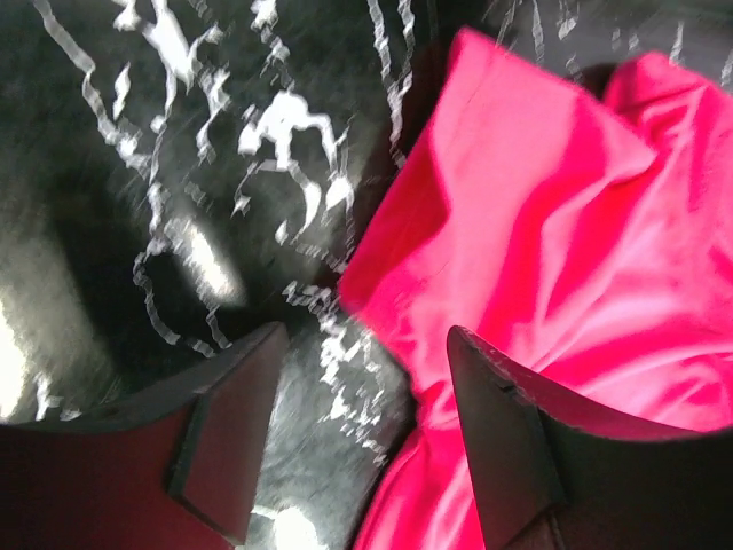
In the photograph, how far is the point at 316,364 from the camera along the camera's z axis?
6.44 inches

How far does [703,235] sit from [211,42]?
288mm

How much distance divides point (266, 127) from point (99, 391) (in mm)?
93

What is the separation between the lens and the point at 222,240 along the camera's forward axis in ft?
0.45

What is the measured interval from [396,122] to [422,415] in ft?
0.38

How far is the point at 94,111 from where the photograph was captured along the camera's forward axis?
11.6 centimetres

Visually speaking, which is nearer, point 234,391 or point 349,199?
point 234,391

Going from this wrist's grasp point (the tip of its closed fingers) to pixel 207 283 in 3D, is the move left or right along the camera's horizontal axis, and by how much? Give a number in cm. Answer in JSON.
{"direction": "left", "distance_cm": 4.8}

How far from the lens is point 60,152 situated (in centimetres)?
11.4

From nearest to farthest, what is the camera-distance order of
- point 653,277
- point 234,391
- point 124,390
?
1. point 234,391
2. point 124,390
3. point 653,277

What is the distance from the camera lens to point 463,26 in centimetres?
16.7

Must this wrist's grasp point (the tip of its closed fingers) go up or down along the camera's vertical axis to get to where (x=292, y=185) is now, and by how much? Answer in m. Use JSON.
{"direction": "up", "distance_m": 0.050}

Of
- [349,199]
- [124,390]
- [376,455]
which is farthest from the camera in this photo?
[376,455]

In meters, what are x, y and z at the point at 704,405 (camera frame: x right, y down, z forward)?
(0.242, 0.090, 0.317)

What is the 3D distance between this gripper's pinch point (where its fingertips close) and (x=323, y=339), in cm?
2.0

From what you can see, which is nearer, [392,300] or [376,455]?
[392,300]

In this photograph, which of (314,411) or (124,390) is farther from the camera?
(314,411)

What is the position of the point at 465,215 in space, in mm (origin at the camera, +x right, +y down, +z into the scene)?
(38, -25, 174)

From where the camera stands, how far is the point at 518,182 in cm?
18.5

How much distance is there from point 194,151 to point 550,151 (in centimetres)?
14.1

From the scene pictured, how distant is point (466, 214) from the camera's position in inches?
6.88

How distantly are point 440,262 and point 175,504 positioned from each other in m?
0.12

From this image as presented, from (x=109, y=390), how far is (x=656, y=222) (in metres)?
0.27

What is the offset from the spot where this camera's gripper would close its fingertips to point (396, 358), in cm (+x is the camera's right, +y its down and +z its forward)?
(1.4, 1.3, 3.2)

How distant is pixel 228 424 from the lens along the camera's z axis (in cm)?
9.8

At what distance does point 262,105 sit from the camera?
13.7 cm

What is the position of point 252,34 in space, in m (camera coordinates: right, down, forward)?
(-0.034, -0.072, 0.131)
